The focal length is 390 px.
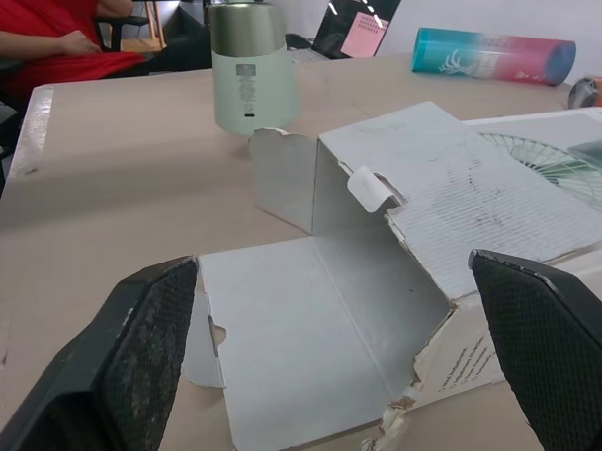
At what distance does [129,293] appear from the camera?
73 millimetres

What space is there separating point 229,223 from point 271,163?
63 mm

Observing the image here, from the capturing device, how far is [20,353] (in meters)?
0.224

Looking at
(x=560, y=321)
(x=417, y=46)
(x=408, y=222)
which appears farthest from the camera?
(x=417, y=46)

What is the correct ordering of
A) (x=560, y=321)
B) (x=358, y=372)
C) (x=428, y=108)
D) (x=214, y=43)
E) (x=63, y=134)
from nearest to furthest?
(x=560, y=321)
(x=358, y=372)
(x=428, y=108)
(x=214, y=43)
(x=63, y=134)

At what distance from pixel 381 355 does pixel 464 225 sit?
9.5cm

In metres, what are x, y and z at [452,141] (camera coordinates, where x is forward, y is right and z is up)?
(0.241, 0.094, 0.052)

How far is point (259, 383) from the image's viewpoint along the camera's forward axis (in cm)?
21.1

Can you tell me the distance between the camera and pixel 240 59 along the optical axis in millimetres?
335

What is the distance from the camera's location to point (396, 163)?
0.222 meters

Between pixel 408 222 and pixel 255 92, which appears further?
pixel 255 92

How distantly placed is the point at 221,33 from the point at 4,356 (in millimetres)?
282

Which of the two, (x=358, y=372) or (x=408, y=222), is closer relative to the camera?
(x=408, y=222)

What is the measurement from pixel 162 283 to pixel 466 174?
18.3 cm

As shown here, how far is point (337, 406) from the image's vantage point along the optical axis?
0.202 m

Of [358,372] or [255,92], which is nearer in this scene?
[358,372]

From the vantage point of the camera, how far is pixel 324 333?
238mm

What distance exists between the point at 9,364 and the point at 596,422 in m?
0.269

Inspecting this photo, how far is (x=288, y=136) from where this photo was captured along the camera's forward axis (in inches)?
10.59

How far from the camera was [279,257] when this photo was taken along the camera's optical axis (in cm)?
28.9

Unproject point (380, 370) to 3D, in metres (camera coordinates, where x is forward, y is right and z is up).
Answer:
(0.218, 0.045, -0.082)

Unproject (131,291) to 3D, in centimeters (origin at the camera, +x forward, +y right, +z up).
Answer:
(7.3, -3.2, -1.2)

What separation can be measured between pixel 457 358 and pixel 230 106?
28.4 cm
